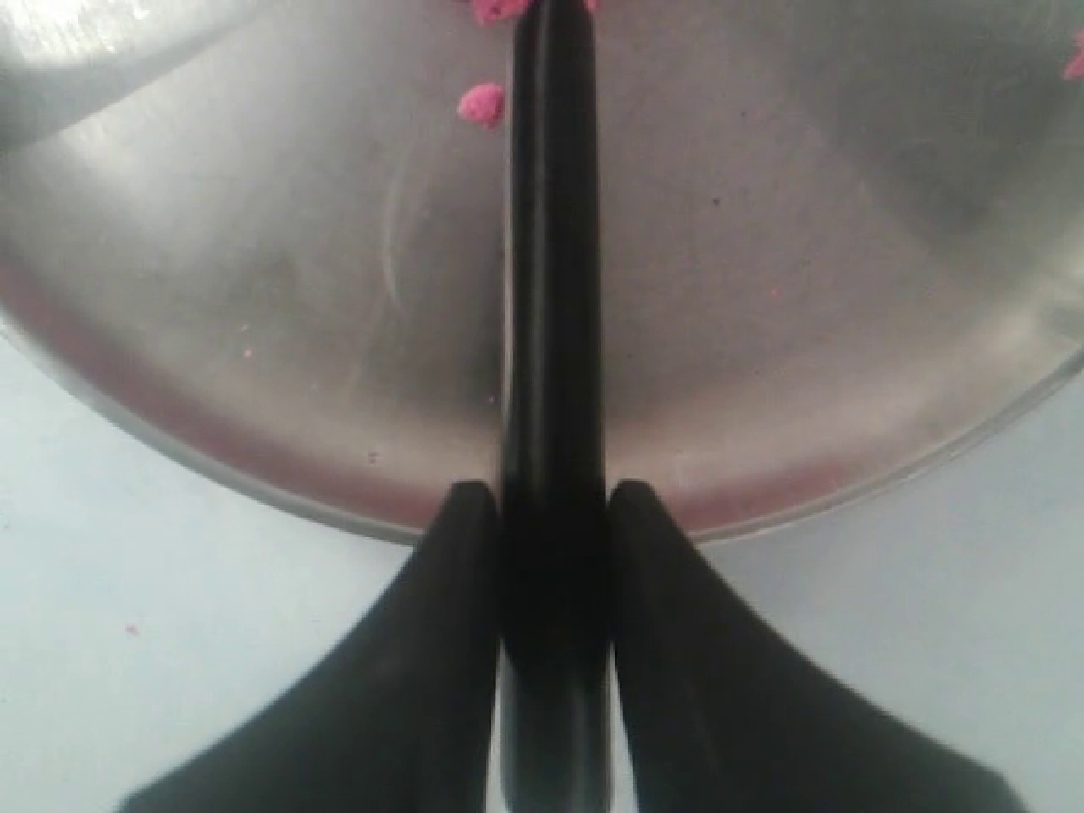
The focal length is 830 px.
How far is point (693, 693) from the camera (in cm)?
7.1
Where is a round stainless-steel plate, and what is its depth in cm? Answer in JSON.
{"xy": [256, 256], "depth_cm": 15.3}
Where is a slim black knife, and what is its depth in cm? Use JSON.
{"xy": [549, 256], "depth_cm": 13.0}
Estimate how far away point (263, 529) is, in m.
0.169
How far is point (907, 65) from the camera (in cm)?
15.8
